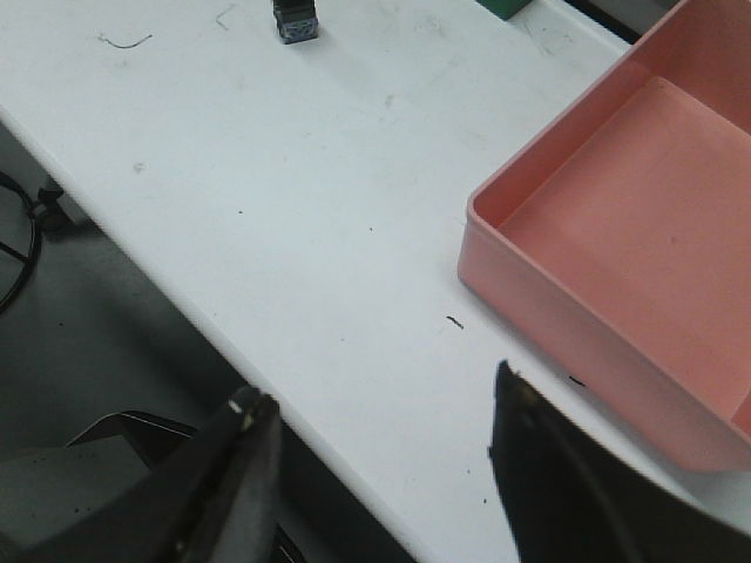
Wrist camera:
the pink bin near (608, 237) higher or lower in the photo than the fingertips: Higher.
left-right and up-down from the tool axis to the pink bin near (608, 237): Right 19 cm / down 7 cm.
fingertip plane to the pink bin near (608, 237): 35 cm.
